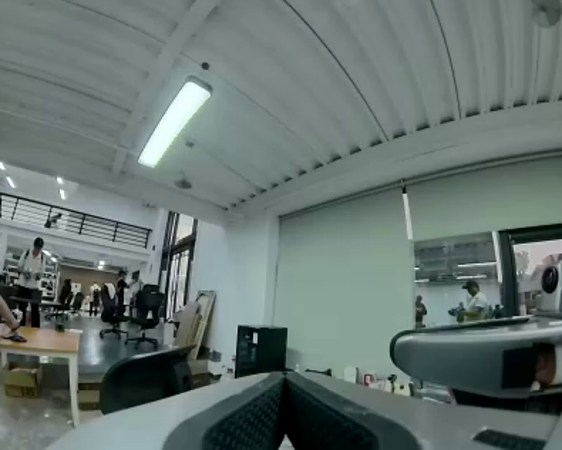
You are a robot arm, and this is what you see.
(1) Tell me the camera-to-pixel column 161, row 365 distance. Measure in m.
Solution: 0.44 meters
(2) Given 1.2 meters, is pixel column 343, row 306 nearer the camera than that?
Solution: no
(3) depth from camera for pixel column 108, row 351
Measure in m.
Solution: 2.60 meters
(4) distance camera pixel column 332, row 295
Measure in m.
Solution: 2.36 meters
